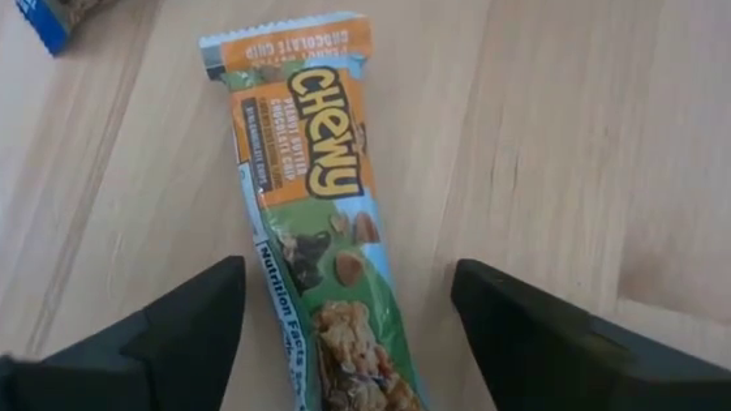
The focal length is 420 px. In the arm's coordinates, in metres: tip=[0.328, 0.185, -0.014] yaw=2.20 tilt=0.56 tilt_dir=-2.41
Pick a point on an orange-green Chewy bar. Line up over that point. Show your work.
Orange-green Chewy bar: pixel (314, 227)
Where the gripper would land: (355, 286)
Error right in the picture ~ -0.008 m
Error up in the picture ~ 0.012 m
Picture right, in the arm's axes = (cos(yaw), sin(yaw)) = (cos(2.20), sin(2.20)) = (-0.589, 0.808)
Picture up, in the arm's axes = (-sin(yaw), cos(yaw)) = (-0.808, -0.589)
Move = error right * picture right + error up * picture up = -0.008 * (-0.589, 0.808) + 0.012 * (-0.808, -0.589) = (-0.005, -0.014) m
Target = tip + move = (0.328, 0.185) + (-0.005, -0.014) = (0.323, 0.171) m
Distance to move = sqrt((-0.005)**2 + (-0.014)**2) = 0.015 m
Lined up already (within 0.02 m)? 0.015 < 0.02, so yes
